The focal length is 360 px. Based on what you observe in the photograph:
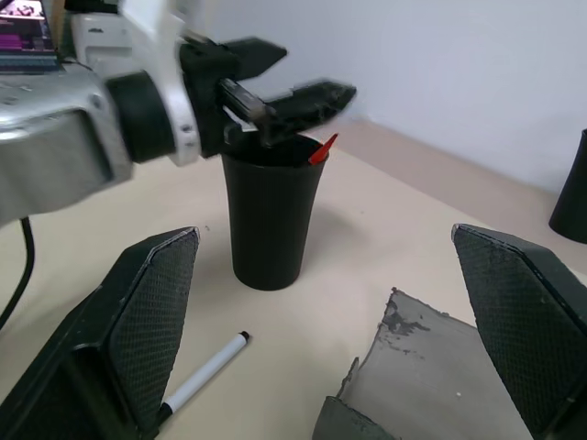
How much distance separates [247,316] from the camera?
0.279 metres

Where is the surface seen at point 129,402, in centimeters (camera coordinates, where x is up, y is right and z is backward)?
(-3.2, -2.8, -6.3)

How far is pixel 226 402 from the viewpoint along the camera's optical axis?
0.216 metres

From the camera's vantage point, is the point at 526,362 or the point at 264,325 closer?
the point at 526,362

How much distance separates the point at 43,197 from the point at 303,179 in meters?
0.148

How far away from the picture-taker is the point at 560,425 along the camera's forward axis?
62 mm

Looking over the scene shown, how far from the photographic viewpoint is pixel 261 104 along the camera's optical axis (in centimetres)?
18.4

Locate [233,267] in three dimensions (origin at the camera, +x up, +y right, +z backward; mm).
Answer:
(-42, -48, -317)

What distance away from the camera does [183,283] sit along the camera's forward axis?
0.090 meters

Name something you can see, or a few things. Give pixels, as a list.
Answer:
- black cup (269, 215)

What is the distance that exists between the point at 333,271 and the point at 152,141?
0.671ft

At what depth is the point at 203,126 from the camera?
7.52 inches

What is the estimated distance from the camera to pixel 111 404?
0.061 meters

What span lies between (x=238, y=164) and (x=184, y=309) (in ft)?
0.484

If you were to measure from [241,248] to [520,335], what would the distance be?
231mm

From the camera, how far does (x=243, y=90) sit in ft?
0.619

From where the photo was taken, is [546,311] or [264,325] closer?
[546,311]

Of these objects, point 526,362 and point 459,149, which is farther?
point 459,149
